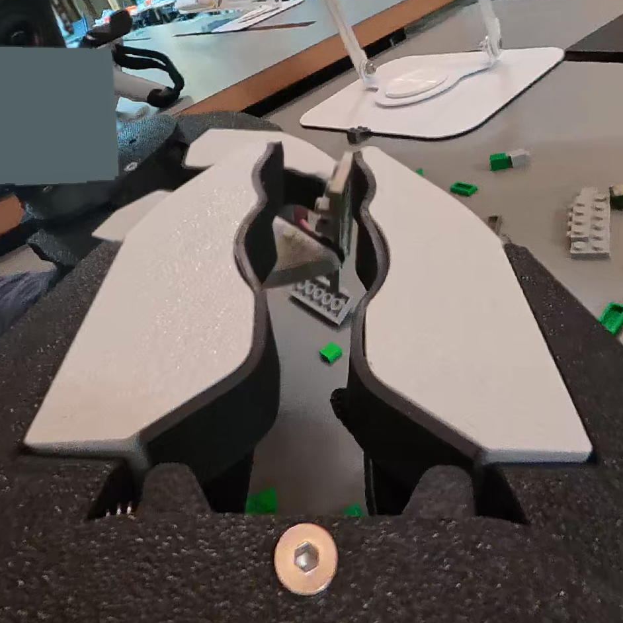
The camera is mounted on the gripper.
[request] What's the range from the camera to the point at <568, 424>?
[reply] I'd estimate 70 millimeters.
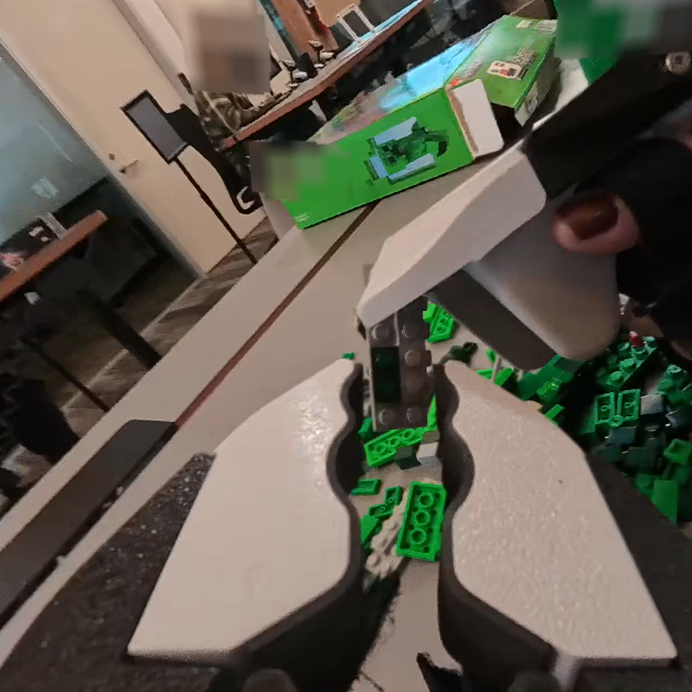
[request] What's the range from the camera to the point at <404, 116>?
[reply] I'd estimate 540 millimeters.
